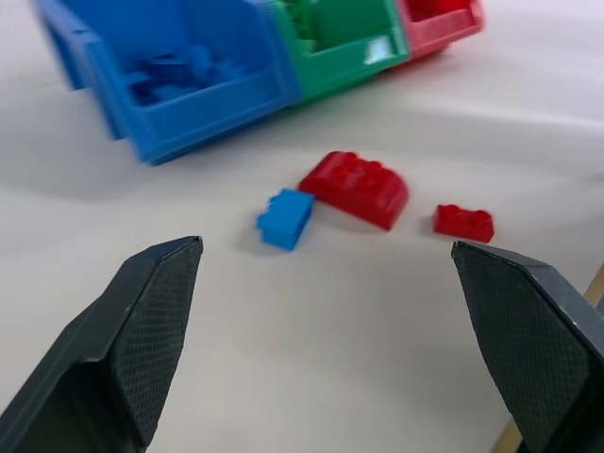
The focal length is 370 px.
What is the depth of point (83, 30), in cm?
21.4
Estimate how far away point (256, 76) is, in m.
0.24
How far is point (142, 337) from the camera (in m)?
0.07
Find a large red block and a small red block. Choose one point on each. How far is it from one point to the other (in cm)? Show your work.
Large red block: at (357, 188), depth ≈ 21.7 cm
Small red block: at (463, 222), depth ≈ 21.1 cm
Difference across the image ≈ 6.3 cm
Depth difference = 21.7 − 21.1 = 0.6 cm
Straight-line distance = √(difference across the image² + depth difference²) = √(6.3² + 0.6²) = 6.3 cm
